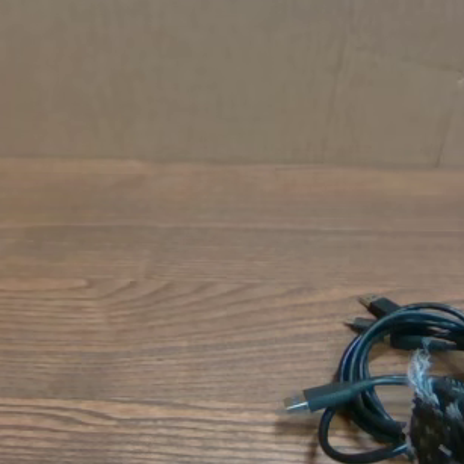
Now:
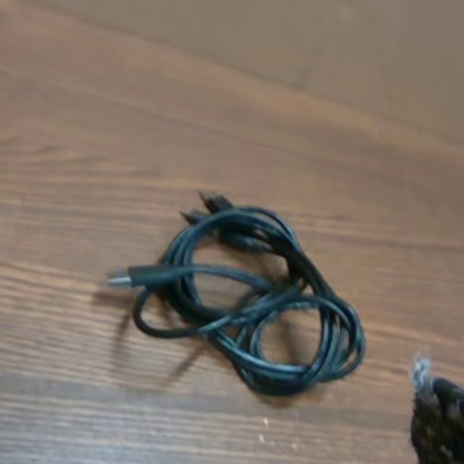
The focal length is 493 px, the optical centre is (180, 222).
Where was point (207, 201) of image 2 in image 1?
[369, 306]
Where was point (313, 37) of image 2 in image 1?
[436, 114]
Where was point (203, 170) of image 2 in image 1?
[356, 274]
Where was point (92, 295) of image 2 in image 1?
[274, 425]
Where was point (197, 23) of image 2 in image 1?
[313, 136]
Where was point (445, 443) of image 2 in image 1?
on the gripper
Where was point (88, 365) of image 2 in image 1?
out of view
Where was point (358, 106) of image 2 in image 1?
out of view
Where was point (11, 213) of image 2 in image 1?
[181, 355]
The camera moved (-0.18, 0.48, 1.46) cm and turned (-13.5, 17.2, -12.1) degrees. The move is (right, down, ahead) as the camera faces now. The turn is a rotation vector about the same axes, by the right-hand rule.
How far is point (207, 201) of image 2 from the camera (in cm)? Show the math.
Match in image 1: (369, 306)
Lens distortion: small
Corrected for the turn = (369, 306) rotated by (13.5, -17.2, 12.1) degrees = (203, 207)
Disparity in y = 207 - 201 = 6 px, too small to triangulate
Depth by eye ~ 39.0 cm
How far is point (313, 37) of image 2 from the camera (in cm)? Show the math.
Match in image 1: (436, 114)
Lens distortion: small
Corrected for the turn = (436, 114) rotated by (13.5, -17.2, 12.1) degrees = (307, 44)
Disparity in y = 44 - 37 = 7 px, too small to triangulate
Depth by eye ~ 60.6 cm
